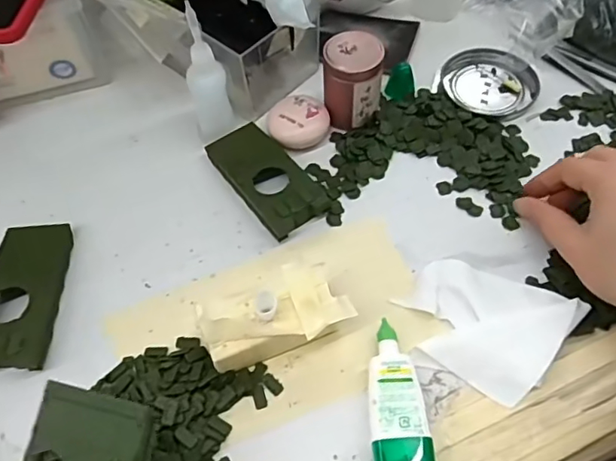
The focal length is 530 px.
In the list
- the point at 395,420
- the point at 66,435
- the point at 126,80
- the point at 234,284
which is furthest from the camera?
the point at 126,80

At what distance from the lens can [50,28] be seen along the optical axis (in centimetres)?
41.8

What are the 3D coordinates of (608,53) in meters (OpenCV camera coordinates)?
(0.254, -0.150, 0.443)

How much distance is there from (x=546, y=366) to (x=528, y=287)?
5.6 centimetres

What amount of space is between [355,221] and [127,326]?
0.17m

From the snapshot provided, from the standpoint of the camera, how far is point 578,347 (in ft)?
1.07

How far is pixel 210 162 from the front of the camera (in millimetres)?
417

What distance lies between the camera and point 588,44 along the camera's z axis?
1.480 ft

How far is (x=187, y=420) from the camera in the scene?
308 millimetres

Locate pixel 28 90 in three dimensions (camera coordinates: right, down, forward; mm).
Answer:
(-239, -120, 454)

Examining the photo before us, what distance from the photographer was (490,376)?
0.32 meters

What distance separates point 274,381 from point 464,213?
0.18 metres

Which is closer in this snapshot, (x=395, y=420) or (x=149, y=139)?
(x=395, y=420)

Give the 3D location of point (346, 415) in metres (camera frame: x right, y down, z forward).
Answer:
(0.022, 0.109, 0.315)

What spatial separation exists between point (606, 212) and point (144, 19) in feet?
1.15

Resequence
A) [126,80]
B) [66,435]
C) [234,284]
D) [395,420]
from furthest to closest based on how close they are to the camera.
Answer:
[126,80], [234,284], [395,420], [66,435]

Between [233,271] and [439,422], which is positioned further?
[233,271]

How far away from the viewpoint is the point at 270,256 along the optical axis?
37.3 centimetres

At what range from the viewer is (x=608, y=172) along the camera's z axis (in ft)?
1.00

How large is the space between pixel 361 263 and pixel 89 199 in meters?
0.21

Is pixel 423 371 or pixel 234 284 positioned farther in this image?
pixel 234 284

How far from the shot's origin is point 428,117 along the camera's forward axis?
42.3 centimetres

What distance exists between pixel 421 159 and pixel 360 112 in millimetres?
60
